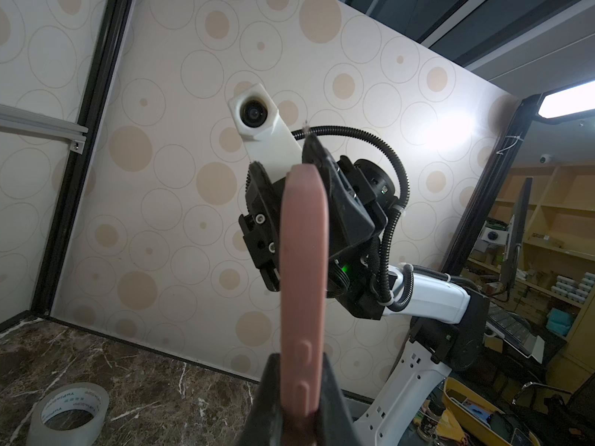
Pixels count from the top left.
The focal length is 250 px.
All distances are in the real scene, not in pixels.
The spot at (382, 271) and the spot at (96, 420): distance? No need to be exact. 0.51 metres.
What's the range from the camera to the spot at (388, 116)? No need to be exact. 0.67 metres.
Please report the distance between the lens and the spot at (376, 91). No need to be exact. 0.66 metres.
